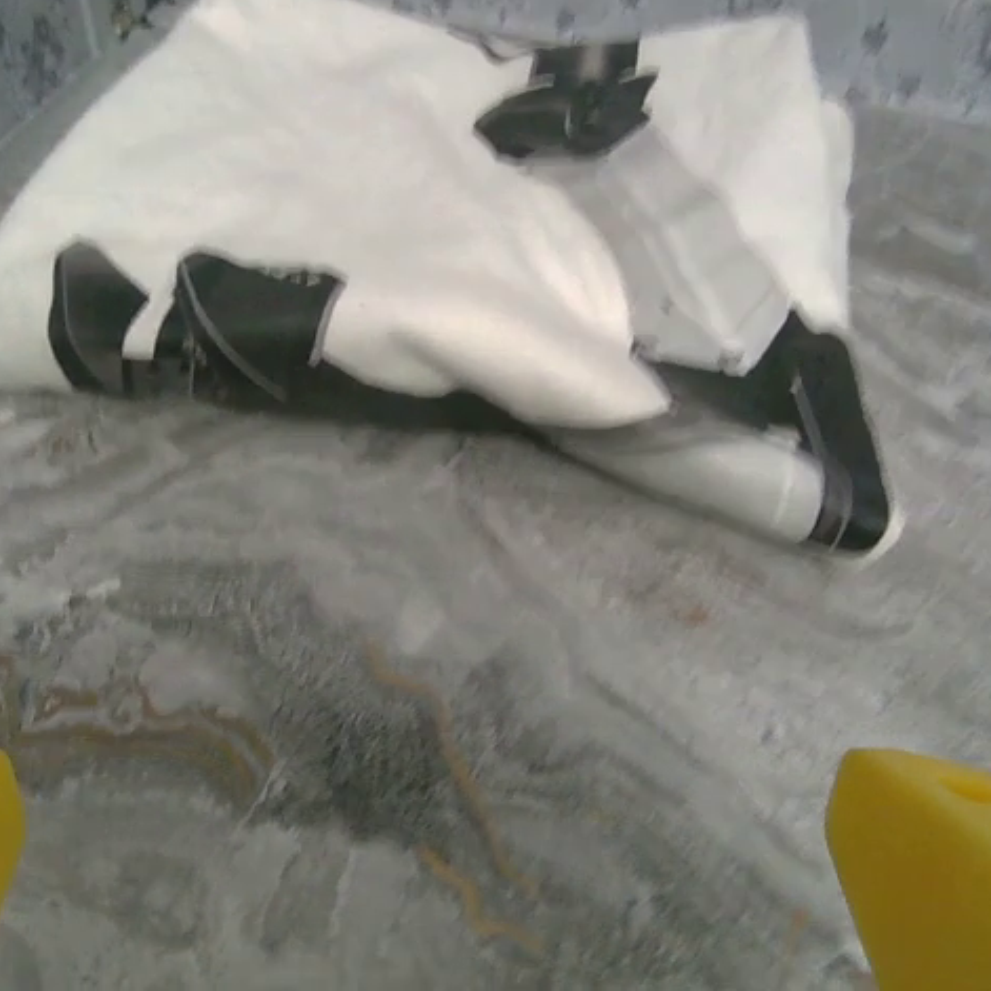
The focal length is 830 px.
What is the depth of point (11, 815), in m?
0.09
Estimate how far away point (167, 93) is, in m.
0.26
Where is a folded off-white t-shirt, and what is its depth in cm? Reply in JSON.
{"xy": [381, 234], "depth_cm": 21.3}
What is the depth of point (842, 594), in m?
0.20
